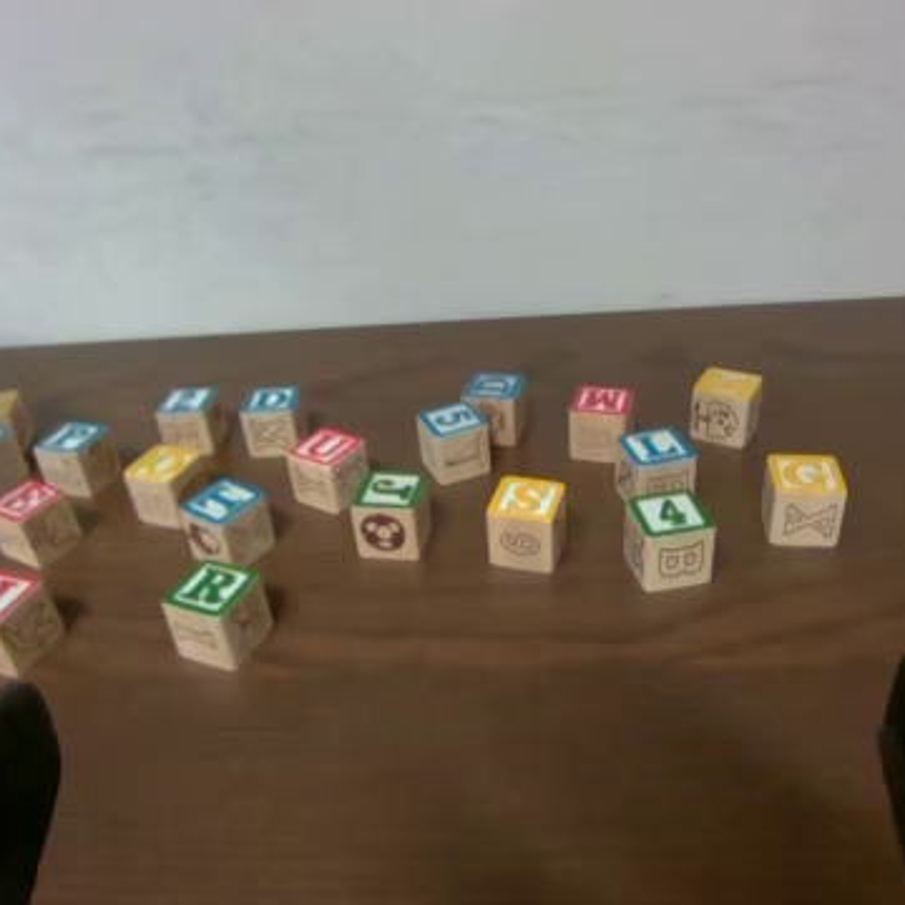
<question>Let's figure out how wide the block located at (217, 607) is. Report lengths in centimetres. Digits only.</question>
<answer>4.7</answer>
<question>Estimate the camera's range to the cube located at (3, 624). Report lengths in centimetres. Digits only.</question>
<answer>32.7</answer>
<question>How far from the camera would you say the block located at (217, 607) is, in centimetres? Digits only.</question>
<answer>32.0</answer>
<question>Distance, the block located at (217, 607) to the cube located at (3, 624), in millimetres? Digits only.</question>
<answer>90</answer>
